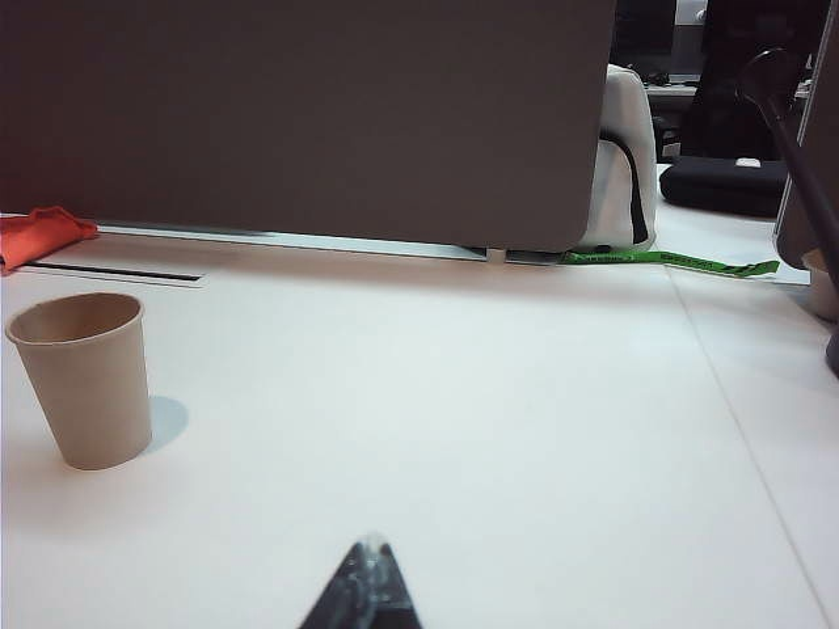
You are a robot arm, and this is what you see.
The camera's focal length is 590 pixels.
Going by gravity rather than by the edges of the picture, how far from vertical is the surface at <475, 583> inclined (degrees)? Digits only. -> 90
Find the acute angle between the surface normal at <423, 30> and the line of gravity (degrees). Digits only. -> 86
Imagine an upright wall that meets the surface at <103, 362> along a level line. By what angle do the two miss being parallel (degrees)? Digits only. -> 9
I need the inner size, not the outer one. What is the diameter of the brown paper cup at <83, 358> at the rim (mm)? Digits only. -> 69
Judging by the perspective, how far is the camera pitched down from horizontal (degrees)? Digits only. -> 24
